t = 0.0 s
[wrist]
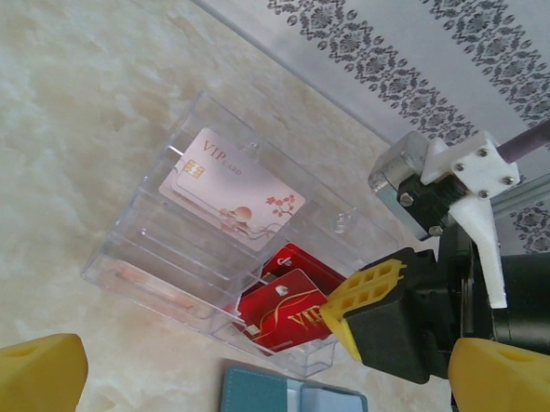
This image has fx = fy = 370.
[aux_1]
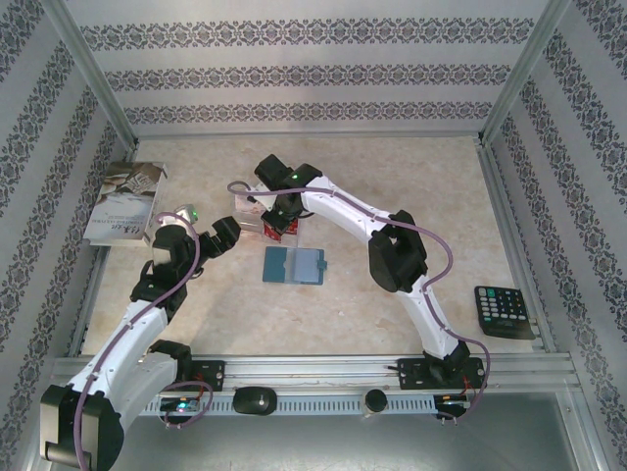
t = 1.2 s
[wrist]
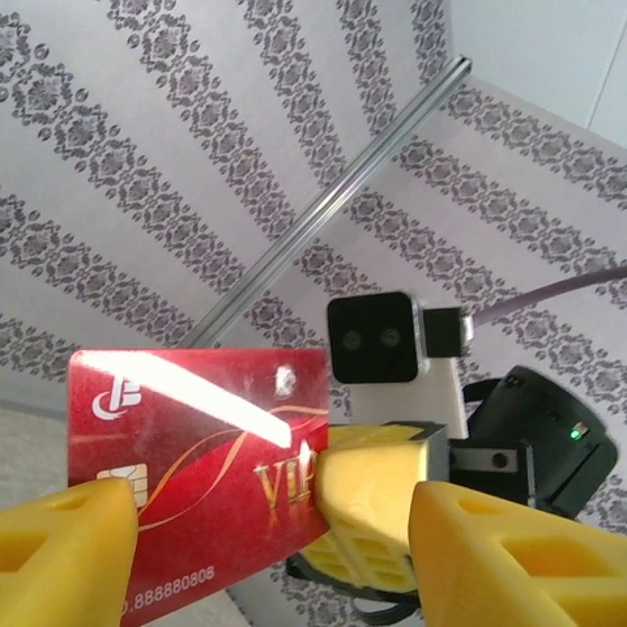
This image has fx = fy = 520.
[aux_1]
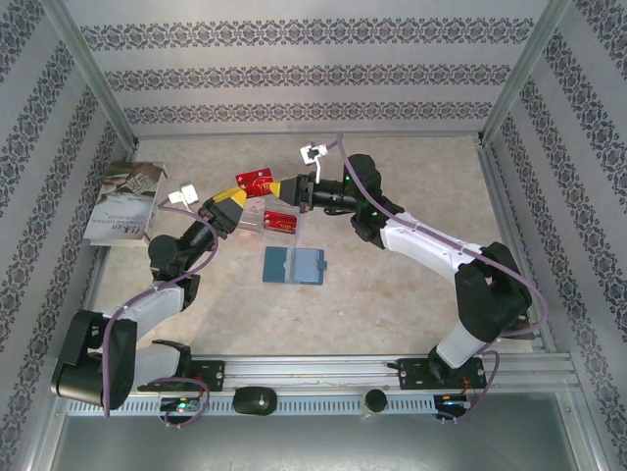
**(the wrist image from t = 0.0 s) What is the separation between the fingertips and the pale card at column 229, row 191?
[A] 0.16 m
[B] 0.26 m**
[A]

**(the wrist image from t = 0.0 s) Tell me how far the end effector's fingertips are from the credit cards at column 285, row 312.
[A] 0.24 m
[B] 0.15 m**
[B]

